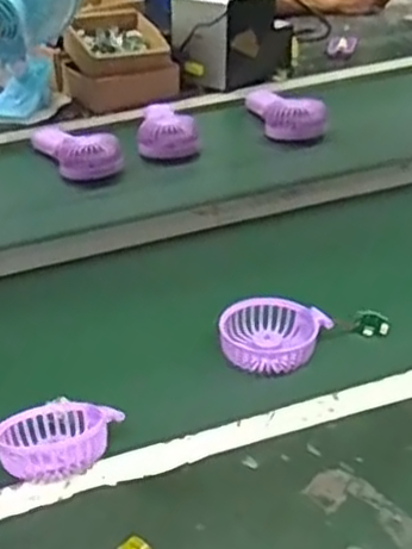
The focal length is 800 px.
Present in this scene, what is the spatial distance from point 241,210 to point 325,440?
42.0cm

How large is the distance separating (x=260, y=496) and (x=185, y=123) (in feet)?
2.375

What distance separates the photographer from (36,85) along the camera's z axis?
1.297 meters

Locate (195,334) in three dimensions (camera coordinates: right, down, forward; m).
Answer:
(-0.010, 0.058, 0.765)

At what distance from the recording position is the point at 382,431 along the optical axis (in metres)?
0.637

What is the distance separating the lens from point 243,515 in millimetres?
557

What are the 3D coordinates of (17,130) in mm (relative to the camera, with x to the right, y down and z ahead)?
(-291, -218, 1246)

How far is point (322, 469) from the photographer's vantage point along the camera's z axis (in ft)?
1.959

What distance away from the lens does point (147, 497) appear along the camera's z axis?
56.8 cm

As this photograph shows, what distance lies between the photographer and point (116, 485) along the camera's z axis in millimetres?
581

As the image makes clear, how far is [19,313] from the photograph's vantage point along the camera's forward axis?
0.786 metres

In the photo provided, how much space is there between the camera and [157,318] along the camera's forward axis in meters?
0.778

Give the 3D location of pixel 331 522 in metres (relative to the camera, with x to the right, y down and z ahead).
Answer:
(0.088, 0.174, 0.558)

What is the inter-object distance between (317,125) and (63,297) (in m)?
0.540

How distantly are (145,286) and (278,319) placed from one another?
14.3cm

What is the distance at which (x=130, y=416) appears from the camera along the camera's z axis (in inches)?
26.19
